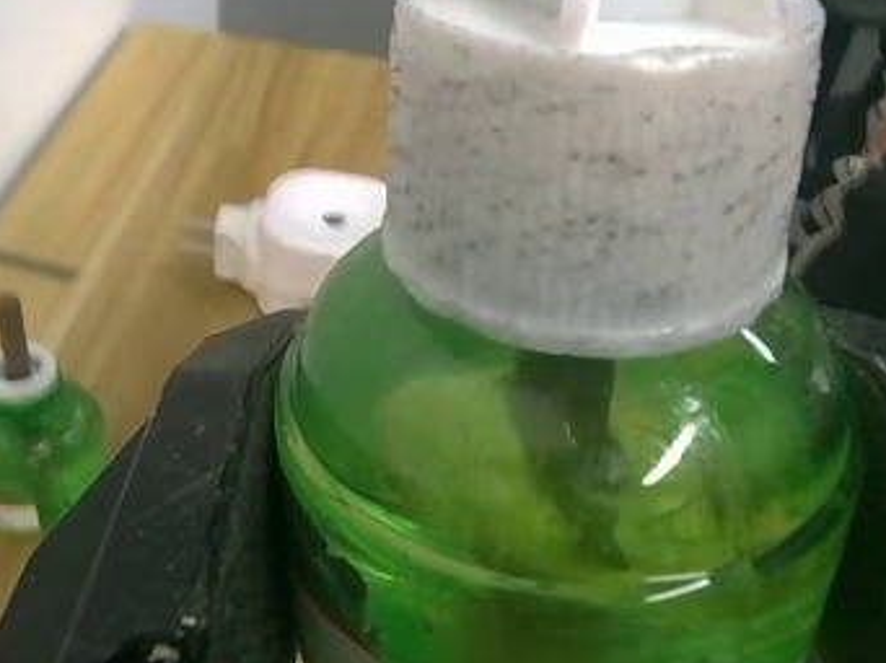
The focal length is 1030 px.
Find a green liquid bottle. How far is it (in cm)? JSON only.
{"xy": [566, 560], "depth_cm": 6.3}
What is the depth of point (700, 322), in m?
0.063
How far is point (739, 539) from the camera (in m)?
0.065
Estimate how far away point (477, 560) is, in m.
0.064
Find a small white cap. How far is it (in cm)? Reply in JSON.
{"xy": [1, 387], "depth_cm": 28.2}
